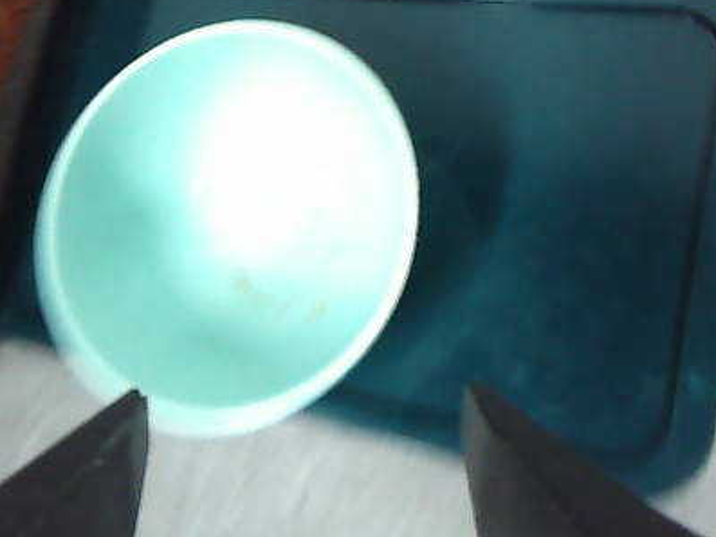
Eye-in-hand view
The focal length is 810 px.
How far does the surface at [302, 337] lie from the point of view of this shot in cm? 27.1 centimetres.
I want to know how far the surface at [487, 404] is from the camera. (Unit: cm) 11.6 centimetres.
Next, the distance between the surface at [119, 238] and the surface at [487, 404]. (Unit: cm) 18.7 centimetres.
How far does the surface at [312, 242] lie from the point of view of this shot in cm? 28.7 centimetres.
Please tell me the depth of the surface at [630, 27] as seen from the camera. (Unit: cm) 27.0 centimetres.
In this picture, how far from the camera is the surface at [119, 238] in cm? 27.1 centimetres.
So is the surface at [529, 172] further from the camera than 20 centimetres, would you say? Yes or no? Yes.
